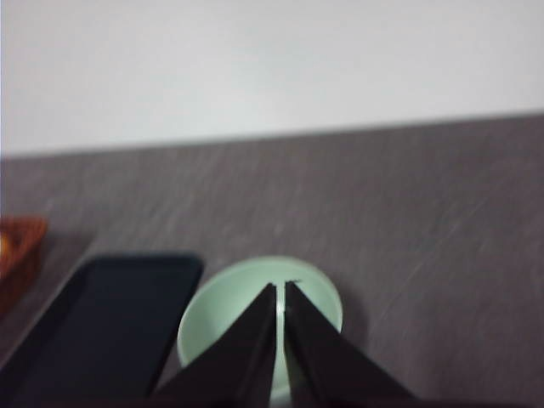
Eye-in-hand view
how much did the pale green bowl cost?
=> Can't tell from the photo.
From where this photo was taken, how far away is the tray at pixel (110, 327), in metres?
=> approximately 0.403 m
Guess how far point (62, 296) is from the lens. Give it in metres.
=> approximately 0.449 m
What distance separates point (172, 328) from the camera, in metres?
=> approximately 0.387 m
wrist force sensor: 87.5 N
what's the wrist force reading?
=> The wrist force sensor reads 87.5 N.
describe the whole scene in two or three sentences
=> The gripper's dark fingers reach in from the bottom edge, in front of a pale green bowl on a grey-brown surface. A dark, flat rectangular object lies to the left, and a reddish-brown container with something orange in it is cut off at the left edge. The background above the surface is plain and pale, and the image is out of focus.
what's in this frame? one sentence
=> A blurry wrist-camera view of a pale green bowl on a dark grey-brown surface, with a dark rectangular object and part of a reddish-brown container to its left.
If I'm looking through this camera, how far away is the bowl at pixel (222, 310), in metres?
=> approximately 0.371 m
